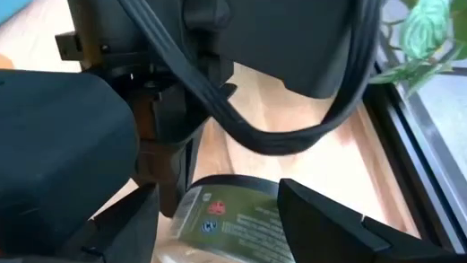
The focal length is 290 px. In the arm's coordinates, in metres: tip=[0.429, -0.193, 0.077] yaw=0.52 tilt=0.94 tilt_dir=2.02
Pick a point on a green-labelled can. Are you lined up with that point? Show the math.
Green-labelled can: pixel (237, 234)
Going straight down, the gripper lands at: (218, 214)
Gap right in the picture ≈ 0.007 m
Gap up in the picture ≈ -0.010 m
Picture right, in the arm's axes = (cos(yaw), sin(yaw)) = (cos(0.52), sin(0.52)) = (0.868, 0.497)
Picture up, in the arm's axes = (-sin(yaw), cos(yaw)) = (-0.497, 0.868)
Move = gap right · picture right + gap up · picture up = 0.007 · (0.868, 0.497) + (-0.010) · (-0.497, 0.868) = (0.011, -0.005) m
New position = tip + move = (0.429, -0.193) + (0.011, -0.005) = (0.440, -0.198) m
Distance to move = √(0.011² + (-0.005)²) = 0.012 m
Lined up (within 0.02 m)? 0.012 < 0.02, so yes
